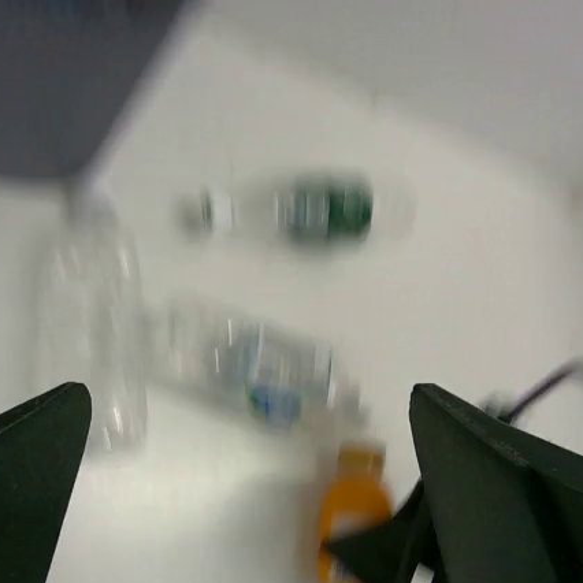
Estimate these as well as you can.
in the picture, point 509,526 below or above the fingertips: below
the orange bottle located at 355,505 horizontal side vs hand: right
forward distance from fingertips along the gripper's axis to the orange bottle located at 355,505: 3.4 in
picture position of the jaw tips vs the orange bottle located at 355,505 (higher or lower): higher
